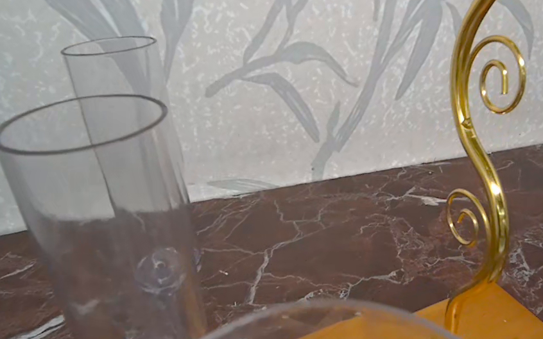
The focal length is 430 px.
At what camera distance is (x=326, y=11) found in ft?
1.907

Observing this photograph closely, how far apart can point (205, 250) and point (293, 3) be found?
1.029ft

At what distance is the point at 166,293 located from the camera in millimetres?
152

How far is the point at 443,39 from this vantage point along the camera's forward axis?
625 mm

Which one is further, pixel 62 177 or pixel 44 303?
pixel 44 303

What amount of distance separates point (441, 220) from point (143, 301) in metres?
0.439

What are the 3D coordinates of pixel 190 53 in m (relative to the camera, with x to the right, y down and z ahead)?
(-0.097, -0.137, 0.574)

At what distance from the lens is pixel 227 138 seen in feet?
2.043

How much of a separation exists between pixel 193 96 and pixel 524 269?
1.462ft

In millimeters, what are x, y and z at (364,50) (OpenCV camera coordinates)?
(137, -158, 612)

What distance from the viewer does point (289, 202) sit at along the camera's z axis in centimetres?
57.6

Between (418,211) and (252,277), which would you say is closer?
(252,277)

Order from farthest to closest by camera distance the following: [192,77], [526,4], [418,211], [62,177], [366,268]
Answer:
[526,4]
[192,77]
[418,211]
[366,268]
[62,177]

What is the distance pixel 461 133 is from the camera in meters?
0.235

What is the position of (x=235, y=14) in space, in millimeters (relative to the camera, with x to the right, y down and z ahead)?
(-40, -183, 565)

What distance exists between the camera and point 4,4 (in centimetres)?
52.2

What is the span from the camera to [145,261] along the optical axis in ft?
0.470

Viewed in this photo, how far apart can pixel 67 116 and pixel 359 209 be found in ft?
1.440

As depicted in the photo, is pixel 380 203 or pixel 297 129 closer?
pixel 380 203

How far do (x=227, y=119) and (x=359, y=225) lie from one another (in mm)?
231

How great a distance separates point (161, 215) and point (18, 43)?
1.603ft

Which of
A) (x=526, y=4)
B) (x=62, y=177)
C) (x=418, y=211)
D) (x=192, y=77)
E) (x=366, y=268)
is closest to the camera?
(x=62, y=177)

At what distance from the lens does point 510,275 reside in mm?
410
